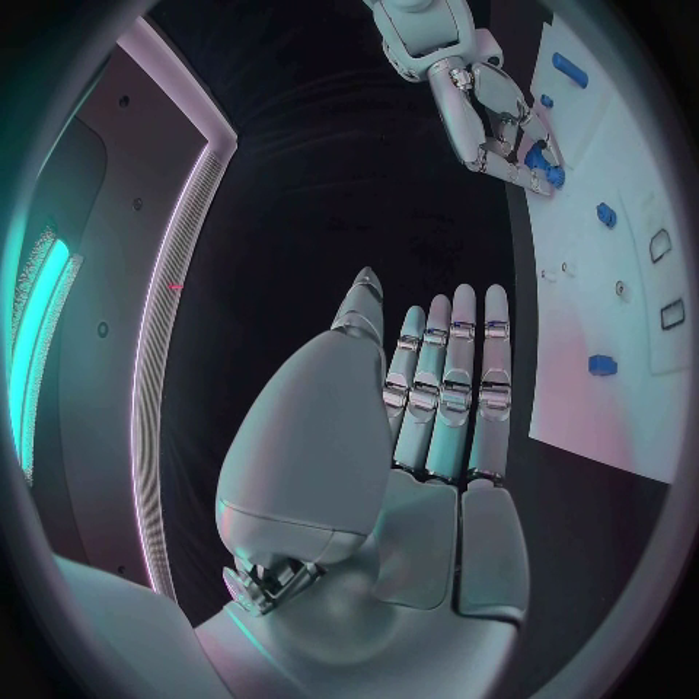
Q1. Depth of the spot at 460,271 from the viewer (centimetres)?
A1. The scene depth at the spot at 460,271 is 55.3 cm.

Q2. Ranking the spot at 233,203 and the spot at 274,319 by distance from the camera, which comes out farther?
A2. Ranking the spot at 233,203 and the spot at 274,319 by depth, the farther comes out as the spot at 233,203.

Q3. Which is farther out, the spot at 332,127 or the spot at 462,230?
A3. Between the spot at 332,127 and the spot at 462,230, the greater distance from the camera belongs to the spot at 332,127.

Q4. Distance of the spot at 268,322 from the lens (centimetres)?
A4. Seen from the camera, the spot at 268,322 lies at a depth of 72.6 cm.

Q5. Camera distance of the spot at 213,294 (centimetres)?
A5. The image puts the spot at 213,294 at a depth of 85.2 cm.

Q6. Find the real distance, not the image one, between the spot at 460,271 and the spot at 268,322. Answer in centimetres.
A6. The 3D distance between the spot at 460,271 and the spot at 268,322 comes to 69.2 cm.

